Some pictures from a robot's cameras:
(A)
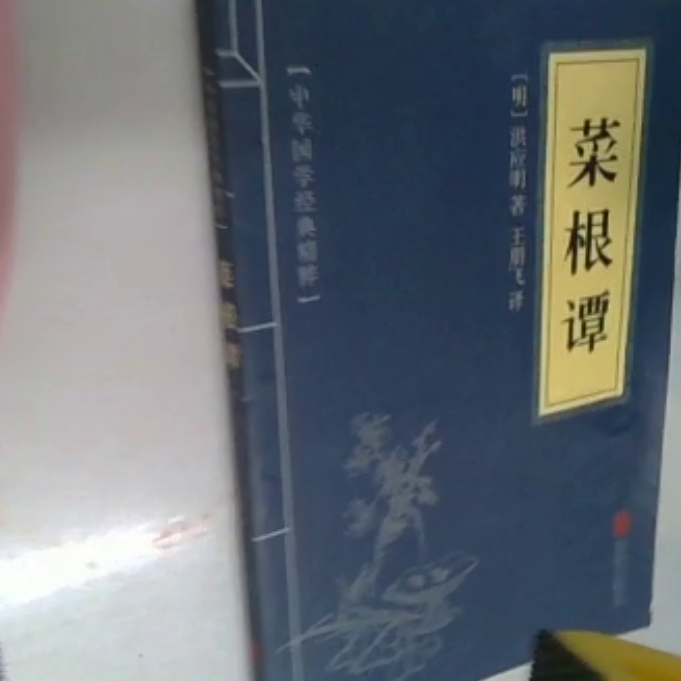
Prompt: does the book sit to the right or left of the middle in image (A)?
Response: right

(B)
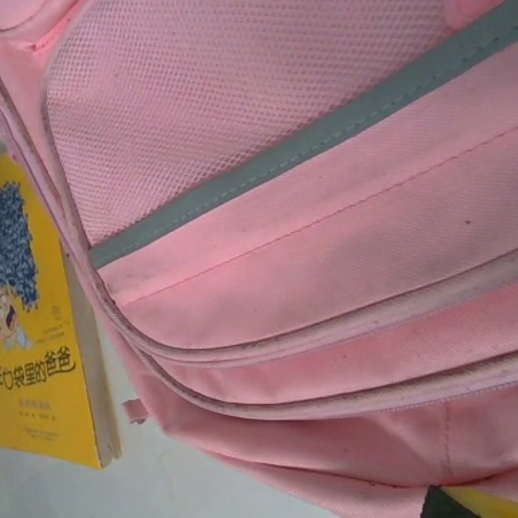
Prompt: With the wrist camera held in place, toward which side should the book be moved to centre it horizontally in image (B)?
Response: right

